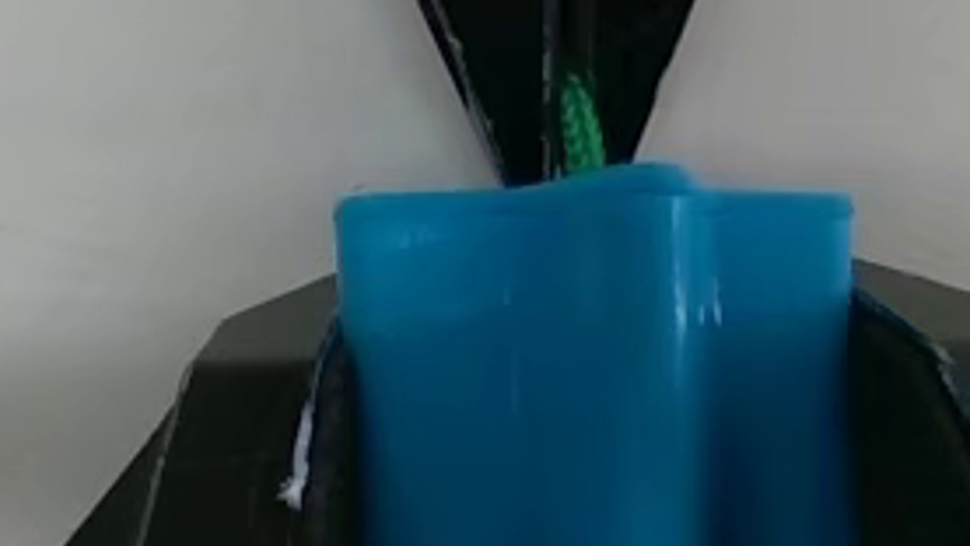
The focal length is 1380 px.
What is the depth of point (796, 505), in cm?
8.0
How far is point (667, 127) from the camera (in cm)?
10.1
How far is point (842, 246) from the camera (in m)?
0.083
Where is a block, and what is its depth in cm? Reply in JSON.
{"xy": [597, 435], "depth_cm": 7.7}
